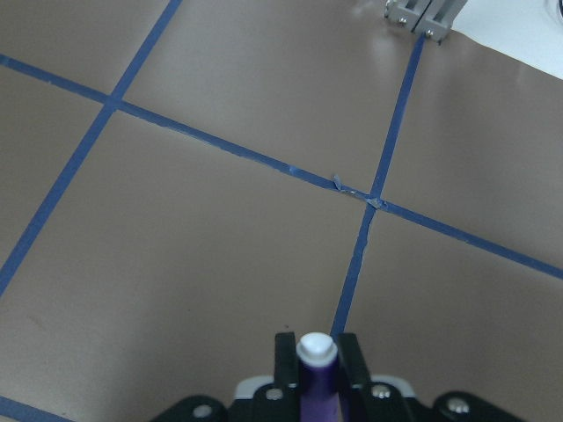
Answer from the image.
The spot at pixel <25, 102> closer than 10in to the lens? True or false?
False.

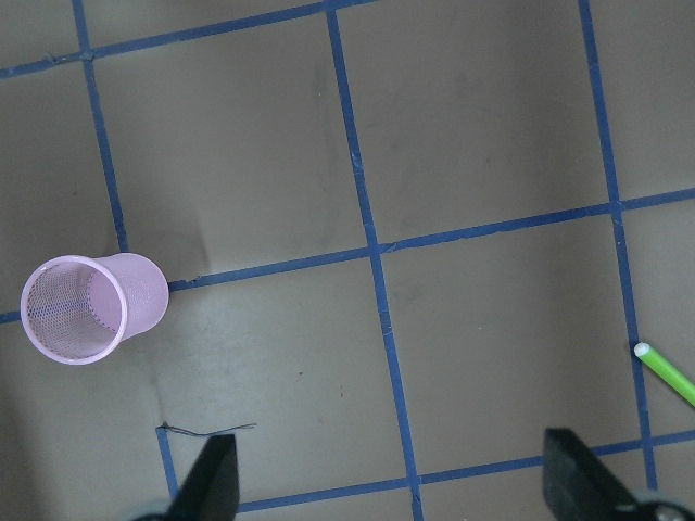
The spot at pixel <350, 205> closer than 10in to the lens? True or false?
False.

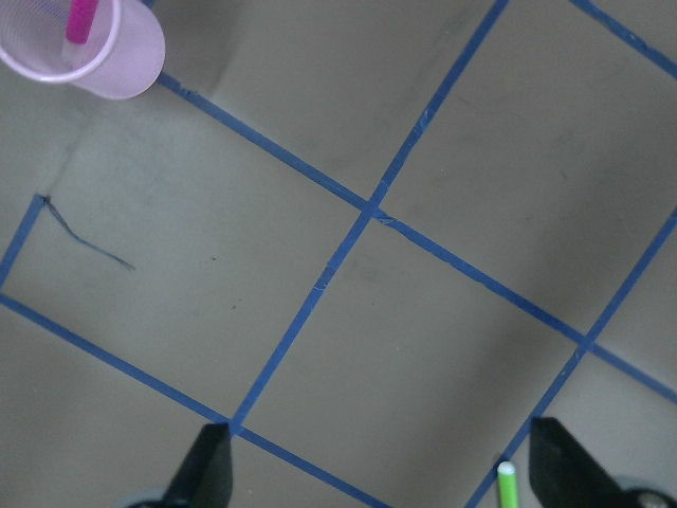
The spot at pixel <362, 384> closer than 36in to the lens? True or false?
True.

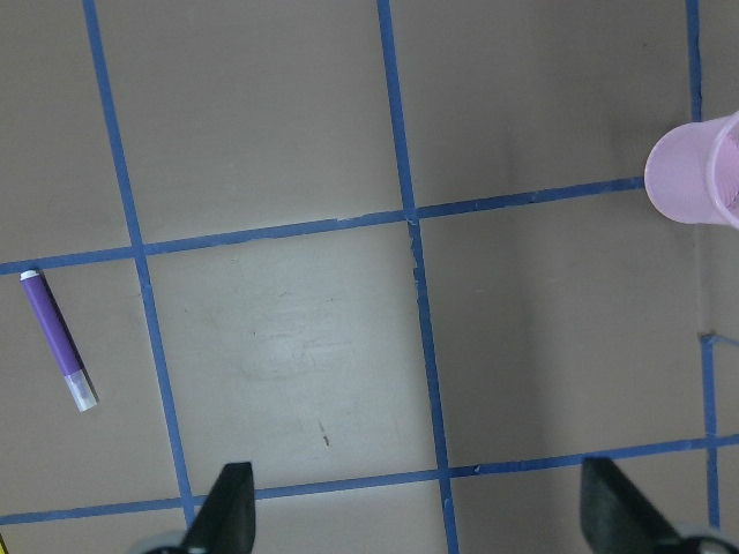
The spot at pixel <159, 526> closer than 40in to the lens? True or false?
True.

